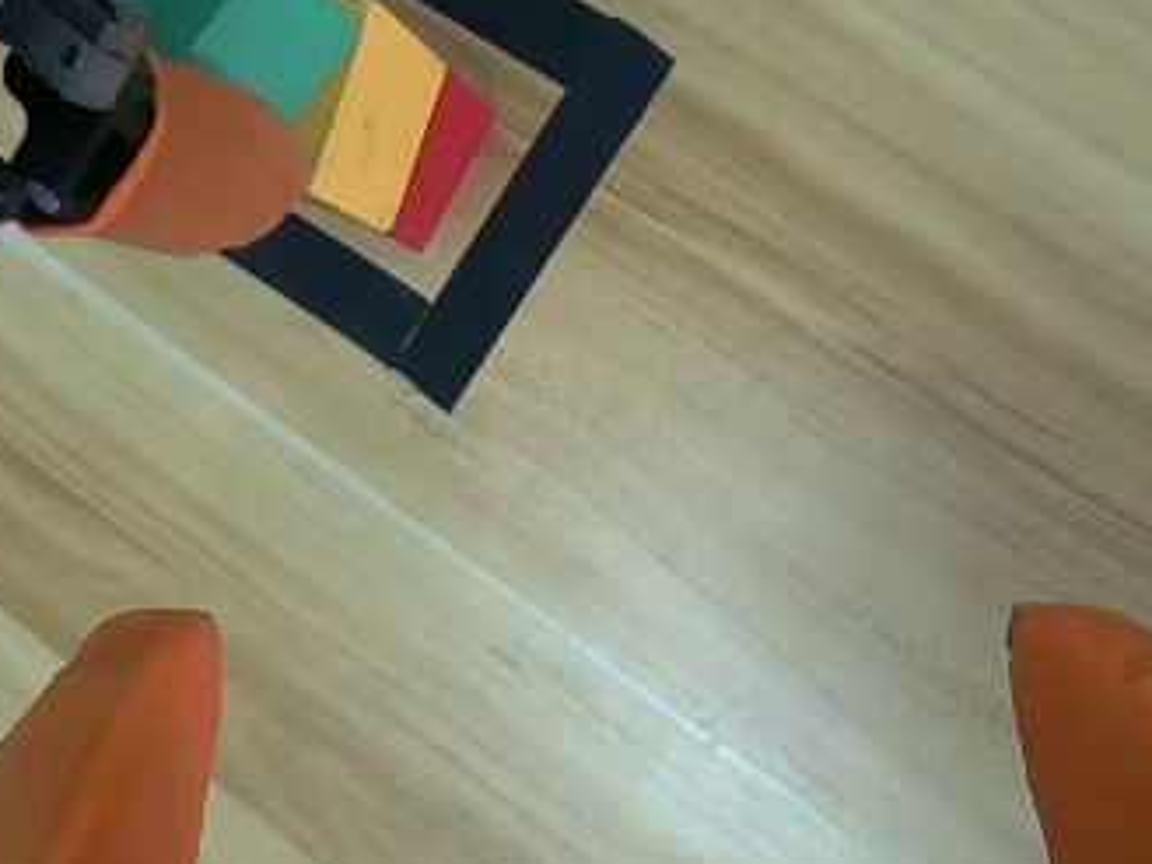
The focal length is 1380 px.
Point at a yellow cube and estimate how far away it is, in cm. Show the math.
Position in the image: (365, 127)
Edge pixels: (339, 212), (392, 16)
Apparent size = √((392 - 339)² + (212 - 16)²) = 203 px
Physical size ≈ 4.0 cm
Distance from the camera = focal length × physical size / apparent size = 1380 × 4.0 / 203 = 27.2 cm
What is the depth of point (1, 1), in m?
0.181
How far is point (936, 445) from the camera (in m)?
0.318
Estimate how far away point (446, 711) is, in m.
0.353
